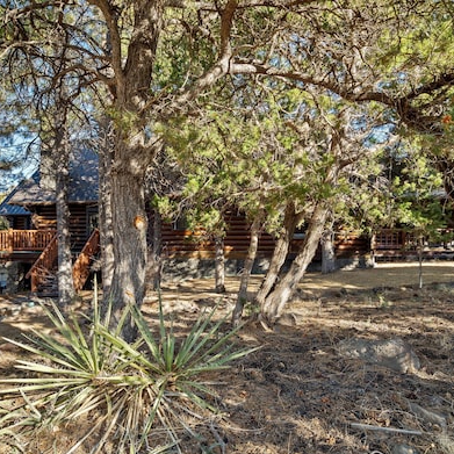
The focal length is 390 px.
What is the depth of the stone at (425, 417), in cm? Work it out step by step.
Edge pixels: (408, 406), (447, 425)
True size: about 36.9 cm
Size in the image = sqrt((447 - 408)^2 + (425 - 406)^2) = 43 px
Depth = focal length * true size / size in the image = 390 * 36.9 / 43 = 334.7 cm
